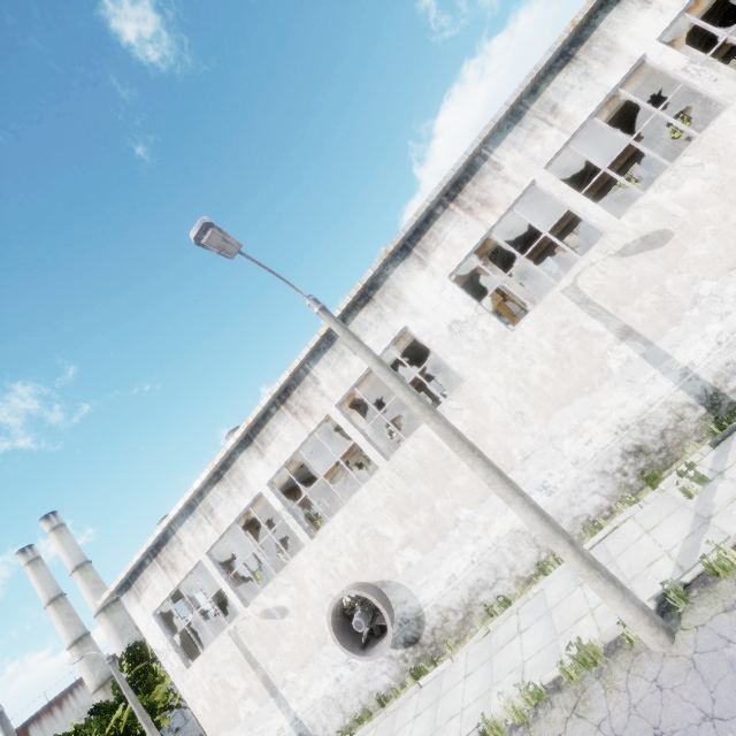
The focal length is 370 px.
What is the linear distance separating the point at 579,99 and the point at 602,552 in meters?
12.4

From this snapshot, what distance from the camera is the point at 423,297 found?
11930 millimetres

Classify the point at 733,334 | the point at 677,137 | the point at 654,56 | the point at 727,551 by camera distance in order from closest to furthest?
the point at 727,551 → the point at 733,334 → the point at 654,56 → the point at 677,137

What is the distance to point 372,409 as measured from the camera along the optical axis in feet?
103

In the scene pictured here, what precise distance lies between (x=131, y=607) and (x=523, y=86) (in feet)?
79.2

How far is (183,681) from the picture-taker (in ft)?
48.9

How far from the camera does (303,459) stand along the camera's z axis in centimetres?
1652

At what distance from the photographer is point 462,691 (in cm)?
936

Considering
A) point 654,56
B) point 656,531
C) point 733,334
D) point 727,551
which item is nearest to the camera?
point 727,551

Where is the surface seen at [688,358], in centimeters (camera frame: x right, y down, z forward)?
(841, -26, 966)

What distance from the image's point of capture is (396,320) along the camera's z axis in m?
12.2

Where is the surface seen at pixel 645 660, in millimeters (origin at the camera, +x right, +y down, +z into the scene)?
(4587, 4834, 6078)

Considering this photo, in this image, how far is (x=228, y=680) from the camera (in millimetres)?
14203

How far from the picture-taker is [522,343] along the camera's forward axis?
36.0ft

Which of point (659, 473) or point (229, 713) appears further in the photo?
point (229, 713)

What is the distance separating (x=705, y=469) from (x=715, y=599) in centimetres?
374

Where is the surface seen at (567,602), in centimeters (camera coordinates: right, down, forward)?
(479, 561, 883)

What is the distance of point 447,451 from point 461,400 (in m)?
1.66

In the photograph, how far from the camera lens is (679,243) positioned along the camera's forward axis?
9758mm

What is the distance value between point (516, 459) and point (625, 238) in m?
6.88

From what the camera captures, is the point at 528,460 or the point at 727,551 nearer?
the point at 727,551

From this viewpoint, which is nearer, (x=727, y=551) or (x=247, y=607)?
(x=727, y=551)

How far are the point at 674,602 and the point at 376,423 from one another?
22.4 meters
